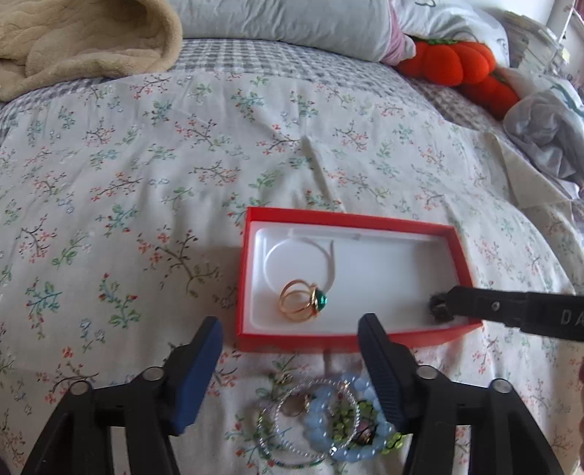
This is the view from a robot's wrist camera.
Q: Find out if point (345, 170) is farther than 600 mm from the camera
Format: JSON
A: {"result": false}
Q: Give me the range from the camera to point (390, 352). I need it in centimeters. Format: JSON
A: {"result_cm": 8.2}
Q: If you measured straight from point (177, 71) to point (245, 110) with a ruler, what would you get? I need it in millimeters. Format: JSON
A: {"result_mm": 139}
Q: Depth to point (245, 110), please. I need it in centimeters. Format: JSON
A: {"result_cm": 32.9}
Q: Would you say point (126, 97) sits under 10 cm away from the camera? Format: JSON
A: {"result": false}
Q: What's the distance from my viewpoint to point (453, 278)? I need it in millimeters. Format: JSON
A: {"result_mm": 192}
